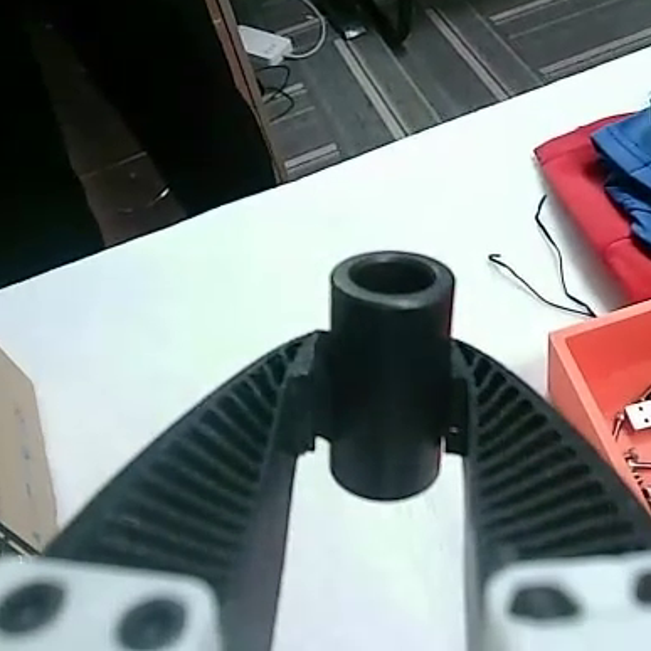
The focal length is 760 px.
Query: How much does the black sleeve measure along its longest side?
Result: approx. 1.7 in
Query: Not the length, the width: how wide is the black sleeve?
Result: approx. 0.8 in
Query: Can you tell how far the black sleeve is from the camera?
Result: approx. 4.7 in
